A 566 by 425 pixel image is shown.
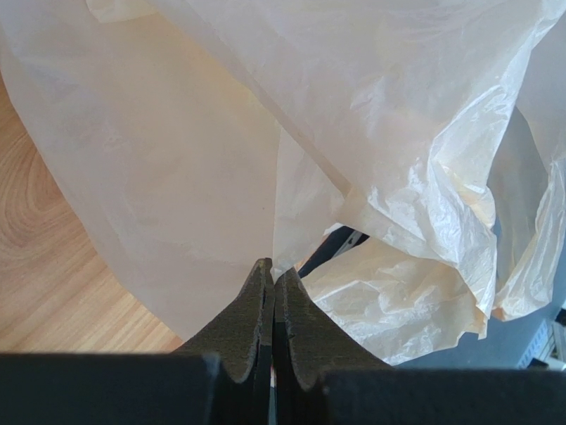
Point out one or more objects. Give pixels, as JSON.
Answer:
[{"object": "film", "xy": [264, 115]}]

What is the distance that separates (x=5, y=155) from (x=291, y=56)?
151mm

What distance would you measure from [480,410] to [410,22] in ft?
0.434

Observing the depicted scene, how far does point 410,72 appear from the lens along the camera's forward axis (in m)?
0.136

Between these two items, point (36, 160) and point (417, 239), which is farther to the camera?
point (36, 160)

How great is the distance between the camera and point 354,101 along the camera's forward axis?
135 millimetres

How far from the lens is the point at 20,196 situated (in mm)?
219

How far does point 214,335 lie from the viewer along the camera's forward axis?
0.085 m

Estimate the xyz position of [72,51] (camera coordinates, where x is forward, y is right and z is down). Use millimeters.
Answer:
(206, -96, -73)

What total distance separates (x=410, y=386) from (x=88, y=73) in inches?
8.50

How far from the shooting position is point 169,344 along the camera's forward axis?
29.5 centimetres

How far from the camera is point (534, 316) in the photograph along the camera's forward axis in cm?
72.1

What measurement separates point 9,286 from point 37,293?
0.56 inches

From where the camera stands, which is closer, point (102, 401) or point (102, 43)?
point (102, 401)

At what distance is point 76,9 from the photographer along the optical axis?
203mm

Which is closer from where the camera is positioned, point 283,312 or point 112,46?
point 283,312

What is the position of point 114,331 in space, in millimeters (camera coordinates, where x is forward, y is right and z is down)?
(268, -100, 71)

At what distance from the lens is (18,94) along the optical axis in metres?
0.205
